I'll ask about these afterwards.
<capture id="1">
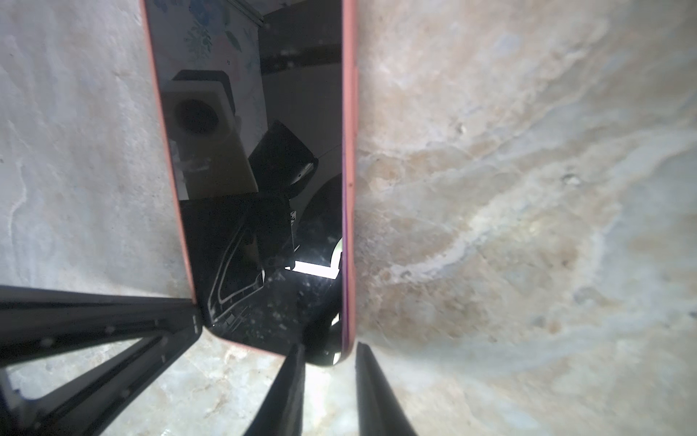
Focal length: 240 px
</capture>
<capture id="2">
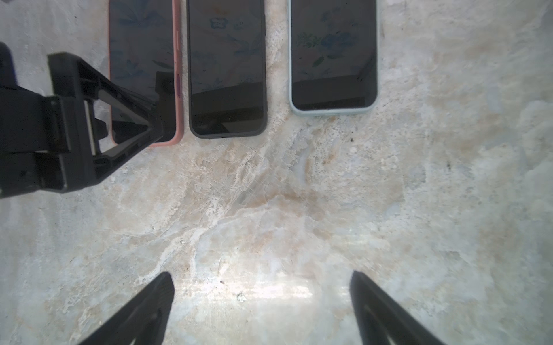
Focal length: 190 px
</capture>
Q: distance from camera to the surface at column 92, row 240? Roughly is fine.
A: About 8 in.
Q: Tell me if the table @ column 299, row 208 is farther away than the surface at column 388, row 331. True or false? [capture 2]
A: true
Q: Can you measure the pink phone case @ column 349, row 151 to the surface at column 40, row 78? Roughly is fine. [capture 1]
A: 6 in
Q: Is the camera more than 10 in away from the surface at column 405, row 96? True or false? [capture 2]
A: false
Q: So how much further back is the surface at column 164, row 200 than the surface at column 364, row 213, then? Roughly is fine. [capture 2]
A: Estimated 1 in.
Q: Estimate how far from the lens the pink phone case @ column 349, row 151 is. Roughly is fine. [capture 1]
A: Looks like 3 in.
